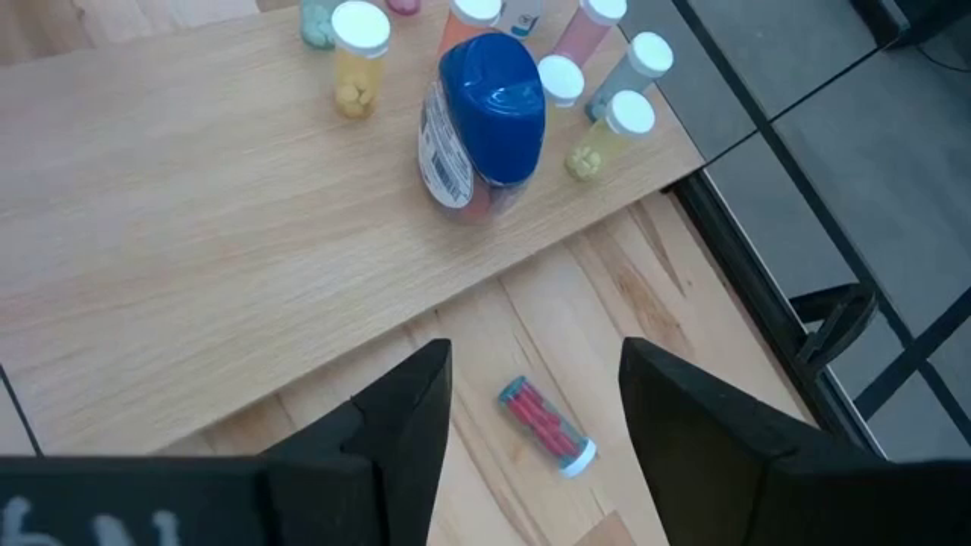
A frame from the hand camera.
* **the slim vial seen at column 571, row 448 in-plane gripper correction:** 0.036 meters to the right, then 0.142 meters down
* **depth of the slim vial seen at column 571, row 448:** 0.290 meters
* **jaws-to-wide white cap seen at column 352, row 29 translation:** 0.074 meters to the left, then 0.081 meters up, then 0.155 meters forward
